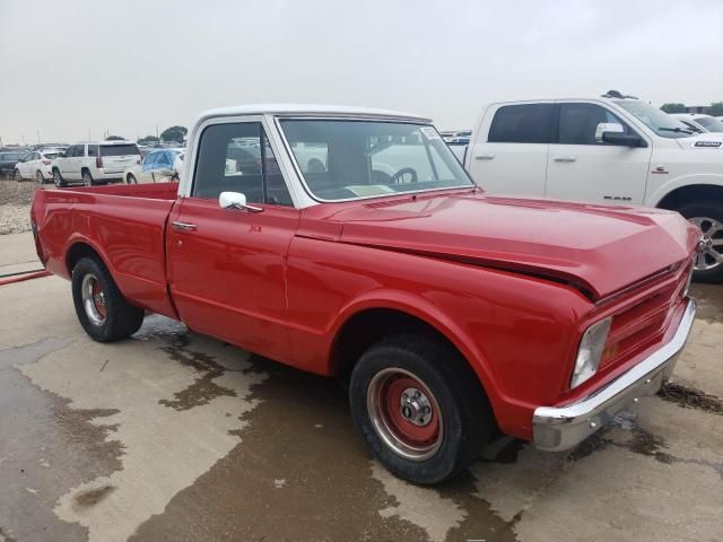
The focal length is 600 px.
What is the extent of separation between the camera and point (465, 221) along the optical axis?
2.91m

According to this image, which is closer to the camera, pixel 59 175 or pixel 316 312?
pixel 316 312

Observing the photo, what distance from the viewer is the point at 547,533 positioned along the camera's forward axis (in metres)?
2.55

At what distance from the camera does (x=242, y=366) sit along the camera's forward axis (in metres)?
4.45

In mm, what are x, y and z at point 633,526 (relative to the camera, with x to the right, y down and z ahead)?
(1173, 1105, 2570)

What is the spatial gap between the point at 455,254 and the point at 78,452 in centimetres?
237

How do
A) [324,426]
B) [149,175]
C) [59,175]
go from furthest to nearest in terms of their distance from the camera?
[59,175] → [149,175] → [324,426]

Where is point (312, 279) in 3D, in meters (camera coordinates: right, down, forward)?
(-0.25, 0.04, 3.04)

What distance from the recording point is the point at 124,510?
9.15 ft

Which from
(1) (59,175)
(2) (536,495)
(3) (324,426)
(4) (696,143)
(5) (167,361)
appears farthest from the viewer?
(1) (59,175)

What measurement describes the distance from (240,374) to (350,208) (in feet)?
5.59

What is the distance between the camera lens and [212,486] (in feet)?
9.70

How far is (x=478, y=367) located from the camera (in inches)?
96.5

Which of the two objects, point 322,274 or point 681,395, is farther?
point 681,395

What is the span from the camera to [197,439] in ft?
11.2

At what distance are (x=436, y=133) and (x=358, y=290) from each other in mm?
1983

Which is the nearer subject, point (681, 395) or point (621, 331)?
point (621, 331)

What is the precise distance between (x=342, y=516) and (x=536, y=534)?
0.85 metres

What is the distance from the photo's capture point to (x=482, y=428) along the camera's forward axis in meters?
2.66

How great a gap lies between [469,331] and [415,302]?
0.94 ft

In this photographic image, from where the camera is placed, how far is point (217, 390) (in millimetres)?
4055

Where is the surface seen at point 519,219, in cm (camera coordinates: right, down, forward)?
(78, -25, 295)

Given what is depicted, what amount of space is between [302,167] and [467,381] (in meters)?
1.55
